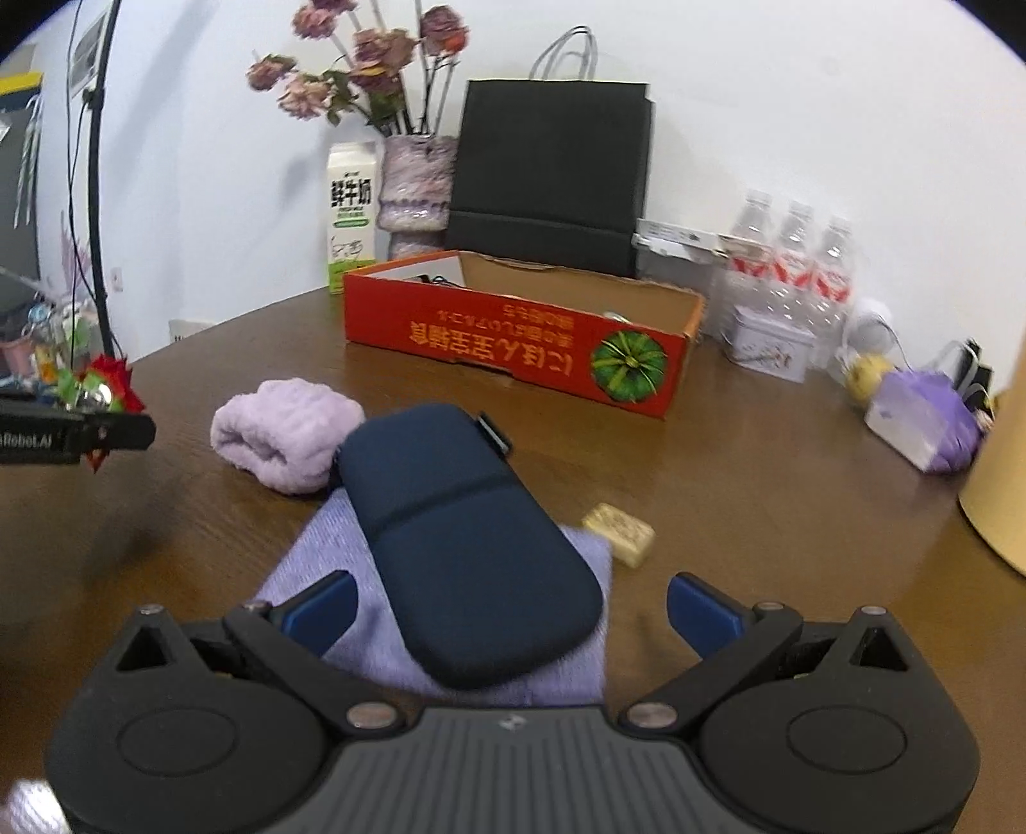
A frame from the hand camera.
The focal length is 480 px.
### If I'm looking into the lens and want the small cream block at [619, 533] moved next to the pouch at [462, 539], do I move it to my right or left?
right

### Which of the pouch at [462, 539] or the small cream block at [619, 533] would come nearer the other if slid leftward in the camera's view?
the small cream block

